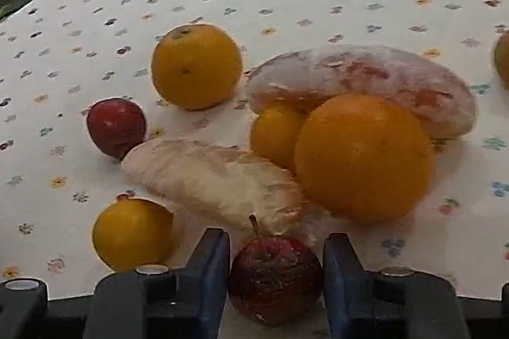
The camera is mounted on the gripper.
Q: Suppose the small fruit located at <193, 60> stays put and the big orange located at <364, 155> is blown away from it. Would the big orange located at <364, 155> drift to the right in the photo?
A: Yes.
Q: If you nudge a selection box from the small fruit located at <193, 60> to the big orange located at <364, 155> on this image using arrow keys, do you press left or right?
A: Right.
Q: With y growing downward, would a filter keeping objects whose y is greater than the y of the small fruit located at <193, 60> keep the big orange located at <364, 155>?
A: Yes.
Q: Using a heat-style depth colormap where near is light and far is dark, would the small fruit located at <193, 60> or the big orange located at <364, 155> be the lighter patch? Answer the small fruit located at <193, 60> or the big orange located at <364, 155>.
A: The big orange.
Q: If the camera focused exactly on the big orange located at <364, 155>, would the small fruit located at <193, 60> be blurred because it lies in front of the focus or behind the focus?
A: Behind the focus.
